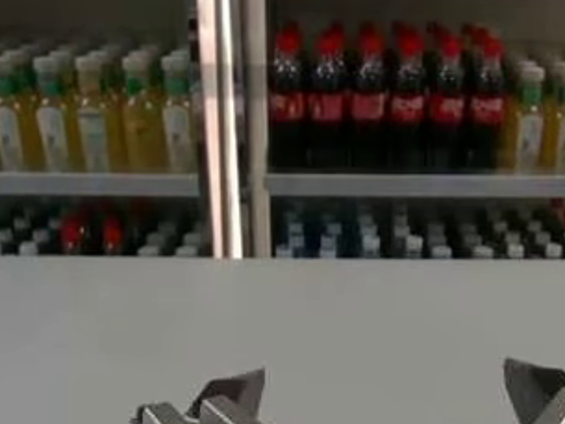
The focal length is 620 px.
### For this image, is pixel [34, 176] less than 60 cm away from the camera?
nope

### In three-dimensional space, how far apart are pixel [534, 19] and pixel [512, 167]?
44.8 cm

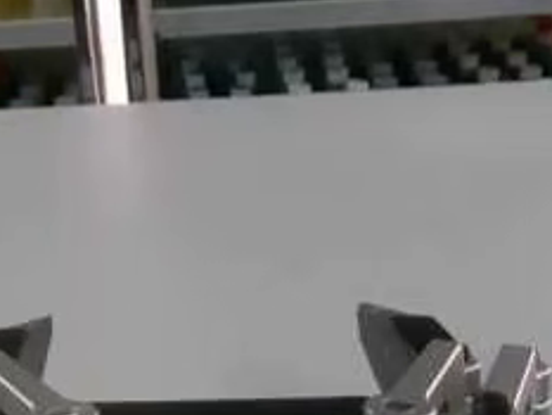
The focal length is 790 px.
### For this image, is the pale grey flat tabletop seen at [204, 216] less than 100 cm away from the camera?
yep

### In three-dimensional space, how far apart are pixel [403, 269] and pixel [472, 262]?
3.3 cm

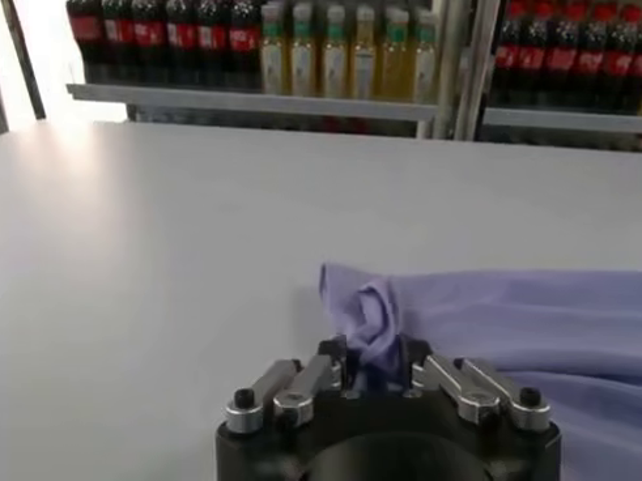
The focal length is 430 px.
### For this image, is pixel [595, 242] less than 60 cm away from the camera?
yep

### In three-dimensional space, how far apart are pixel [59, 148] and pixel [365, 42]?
74.0 cm

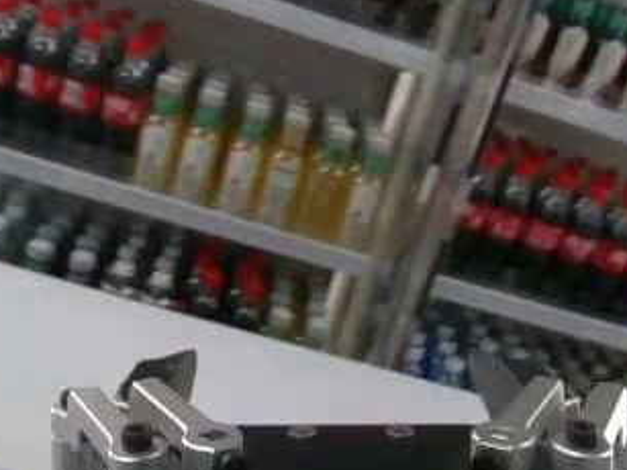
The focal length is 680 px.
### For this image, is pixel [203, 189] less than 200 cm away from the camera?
yep

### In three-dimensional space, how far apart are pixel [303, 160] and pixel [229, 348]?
61.6 cm

